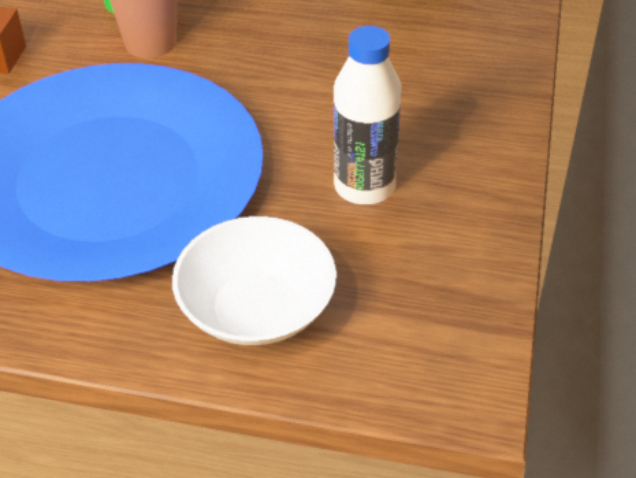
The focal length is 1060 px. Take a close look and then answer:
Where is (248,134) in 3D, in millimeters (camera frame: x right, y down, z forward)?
(-58, -87, 888)

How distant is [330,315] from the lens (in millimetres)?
779

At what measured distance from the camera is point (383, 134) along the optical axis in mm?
807

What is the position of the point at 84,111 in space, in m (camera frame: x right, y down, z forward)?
(-0.206, -0.112, 0.930)

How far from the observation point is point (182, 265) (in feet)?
2.525

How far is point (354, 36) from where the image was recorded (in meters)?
0.770

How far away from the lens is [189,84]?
93.7 centimetres

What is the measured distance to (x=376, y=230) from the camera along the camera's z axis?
0.837m

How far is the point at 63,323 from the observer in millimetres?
776

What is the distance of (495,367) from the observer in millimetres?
747

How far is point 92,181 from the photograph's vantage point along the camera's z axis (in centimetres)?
87.3
